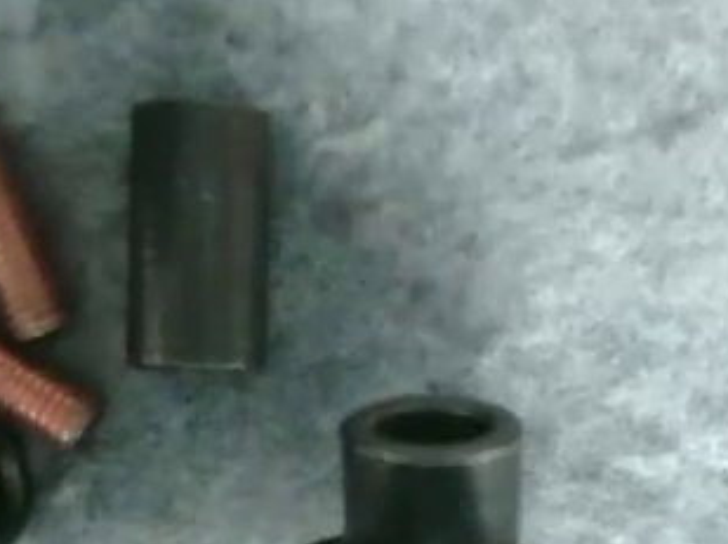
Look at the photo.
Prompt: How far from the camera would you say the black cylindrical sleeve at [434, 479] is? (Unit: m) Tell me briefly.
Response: It's about 0.101 metres away.

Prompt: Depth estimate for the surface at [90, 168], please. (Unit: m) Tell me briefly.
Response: 0.150 metres.

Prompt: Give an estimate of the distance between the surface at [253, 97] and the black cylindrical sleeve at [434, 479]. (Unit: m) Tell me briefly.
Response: Best guess: 0.069 metres.

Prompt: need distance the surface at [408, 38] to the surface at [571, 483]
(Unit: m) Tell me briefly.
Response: 0.065 metres

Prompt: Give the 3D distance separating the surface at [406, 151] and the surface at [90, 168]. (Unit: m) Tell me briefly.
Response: That's roughly 0.042 metres.

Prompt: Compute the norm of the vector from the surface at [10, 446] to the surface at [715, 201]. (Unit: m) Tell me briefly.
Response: Straight line: 0.100 metres.

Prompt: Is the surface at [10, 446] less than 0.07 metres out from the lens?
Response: no

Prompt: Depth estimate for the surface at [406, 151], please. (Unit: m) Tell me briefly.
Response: Looks like 0.148 metres.

